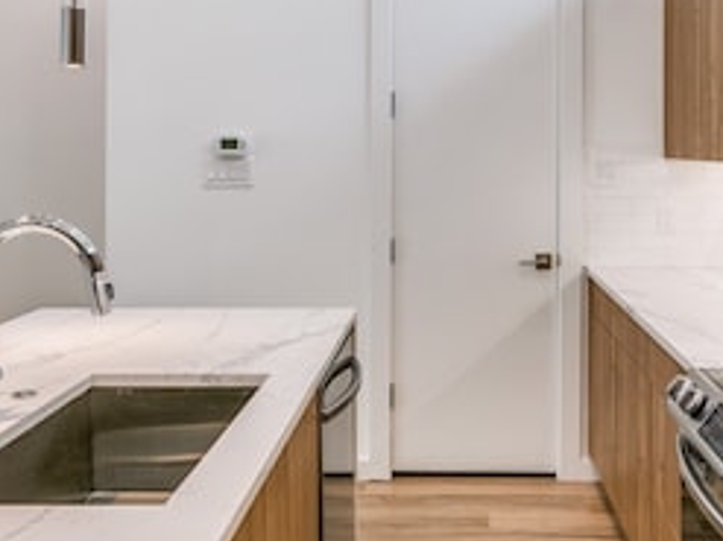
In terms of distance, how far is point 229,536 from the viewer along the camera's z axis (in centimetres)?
131

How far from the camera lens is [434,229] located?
3.74 m

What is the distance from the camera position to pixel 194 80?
3746mm

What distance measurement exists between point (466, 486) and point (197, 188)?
1633mm

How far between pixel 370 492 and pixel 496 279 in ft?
3.20

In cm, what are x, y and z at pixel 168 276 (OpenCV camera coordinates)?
(-78, 1, 386)

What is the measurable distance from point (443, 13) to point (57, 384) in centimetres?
226

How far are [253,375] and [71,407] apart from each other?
377 mm

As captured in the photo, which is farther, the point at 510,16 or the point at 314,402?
the point at 510,16

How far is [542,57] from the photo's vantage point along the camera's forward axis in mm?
3593

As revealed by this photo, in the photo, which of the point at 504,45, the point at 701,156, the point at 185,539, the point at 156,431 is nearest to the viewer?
the point at 185,539

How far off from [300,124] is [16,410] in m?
2.12

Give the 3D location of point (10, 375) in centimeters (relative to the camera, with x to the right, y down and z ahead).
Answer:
(-75, 21, 210)

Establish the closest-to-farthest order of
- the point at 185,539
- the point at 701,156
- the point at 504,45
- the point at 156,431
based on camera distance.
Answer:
the point at 185,539 → the point at 156,431 → the point at 701,156 → the point at 504,45

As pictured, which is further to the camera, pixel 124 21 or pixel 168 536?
pixel 124 21

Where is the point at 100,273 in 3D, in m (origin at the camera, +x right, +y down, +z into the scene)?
(-0.48, 0.00, 1.77)

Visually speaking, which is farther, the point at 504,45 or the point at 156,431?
the point at 504,45

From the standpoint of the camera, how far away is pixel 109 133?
3797mm

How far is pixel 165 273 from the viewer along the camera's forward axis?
3863 millimetres

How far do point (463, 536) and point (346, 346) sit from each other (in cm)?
109

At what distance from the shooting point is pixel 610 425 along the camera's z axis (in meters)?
3.28

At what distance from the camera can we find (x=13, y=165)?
16.8ft

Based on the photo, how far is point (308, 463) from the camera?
2101 millimetres
